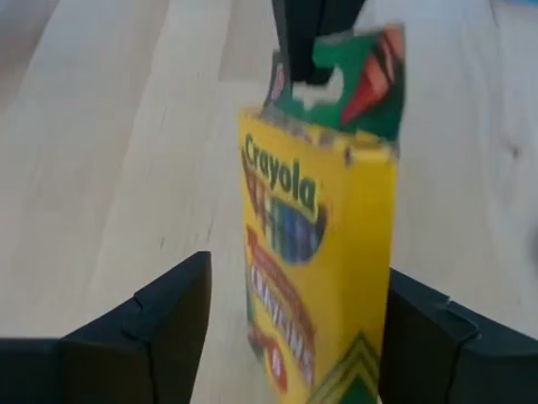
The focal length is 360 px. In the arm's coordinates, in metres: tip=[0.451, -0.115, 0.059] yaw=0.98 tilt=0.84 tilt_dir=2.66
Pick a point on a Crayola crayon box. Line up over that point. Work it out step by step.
Crayola crayon box: at (319, 226)
Going straight down, the gripper lands at: (277, 268)
Gap right in the picture: about 0.010 m
Gap up in the picture: about -0.004 m
Picture right, in the arm's axes = (cos(yaw), sin(yaw)) = (cos(0.98), sin(0.98)) = (0.557, 0.830)
Picture up, in the arm's axes = (-sin(yaw), cos(yaw)) = (-0.830, 0.557)
Move = gap right * picture right + gap up * picture up = 0.010 * (0.557, 0.830) + (-0.004) * (-0.830, 0.557) = (0.009, 0.006) m
Goal = tip + move = (0.451, -0.115) + (0.009, 0.006) = (0.460, -0.109) m
Distance to move = sqrt(0.009^2 + 0.006^2) = 0.011 m
Lined up before the move (within 0.02 m)? 0.011 < 0.02, so yes
